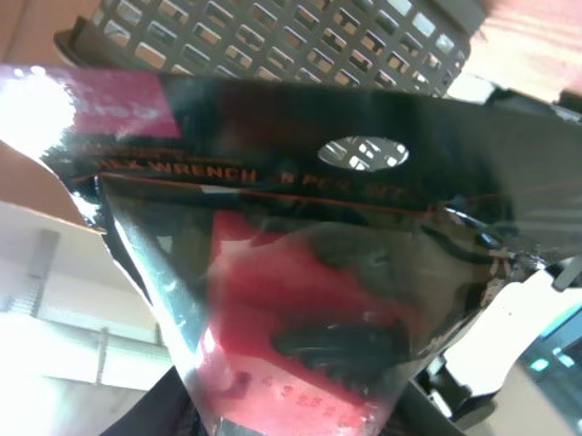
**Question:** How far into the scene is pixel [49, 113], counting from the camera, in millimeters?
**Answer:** Depth: 67 mm.

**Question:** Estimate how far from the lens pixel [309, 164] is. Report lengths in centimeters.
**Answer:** 7 cm from the camera.

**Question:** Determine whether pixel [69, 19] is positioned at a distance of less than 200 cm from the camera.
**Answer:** yes

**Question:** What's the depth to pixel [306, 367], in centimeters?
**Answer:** About 7 cm.

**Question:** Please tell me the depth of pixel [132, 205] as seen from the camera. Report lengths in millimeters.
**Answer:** Close to 76 mm.

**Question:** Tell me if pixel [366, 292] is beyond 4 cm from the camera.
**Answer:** yes

